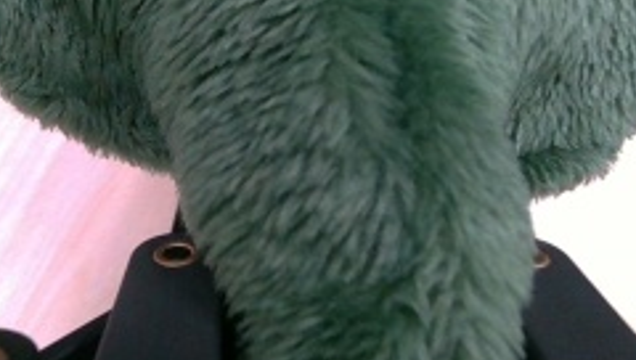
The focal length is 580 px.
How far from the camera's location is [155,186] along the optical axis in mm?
236

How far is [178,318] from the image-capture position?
0.07 metres

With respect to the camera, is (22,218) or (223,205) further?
(22,218)

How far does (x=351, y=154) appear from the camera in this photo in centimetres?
6.5

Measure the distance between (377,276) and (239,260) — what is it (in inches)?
0.64

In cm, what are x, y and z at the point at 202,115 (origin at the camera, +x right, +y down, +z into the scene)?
(-1.4, -0.8, 6.9)

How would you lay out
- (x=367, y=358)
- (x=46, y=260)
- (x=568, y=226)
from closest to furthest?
1. (x=367, y=358)
2. (x=46, y=260)
3. (x=568, y=226)

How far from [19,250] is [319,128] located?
0.653ft

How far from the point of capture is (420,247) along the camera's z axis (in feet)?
0.21

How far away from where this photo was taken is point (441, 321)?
6.4 cm

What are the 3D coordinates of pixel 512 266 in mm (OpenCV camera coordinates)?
(22, 10, 69)

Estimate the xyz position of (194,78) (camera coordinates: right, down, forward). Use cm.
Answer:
(-1.5, -1.2, 6.8)

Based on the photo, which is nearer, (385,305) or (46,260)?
(385,305)

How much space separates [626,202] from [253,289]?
0.820ft

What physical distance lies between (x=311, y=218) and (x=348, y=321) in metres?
0.01

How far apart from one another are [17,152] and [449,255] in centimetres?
21.7

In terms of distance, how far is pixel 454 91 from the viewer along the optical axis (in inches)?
2.63

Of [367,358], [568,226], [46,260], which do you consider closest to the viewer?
[367,358]

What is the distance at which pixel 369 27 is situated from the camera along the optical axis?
0.07 metres

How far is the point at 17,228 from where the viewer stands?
0.22 meters

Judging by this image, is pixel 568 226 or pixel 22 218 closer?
pixel 22 218

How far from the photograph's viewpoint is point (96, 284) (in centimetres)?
22.4

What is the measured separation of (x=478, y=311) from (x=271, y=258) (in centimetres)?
2.3
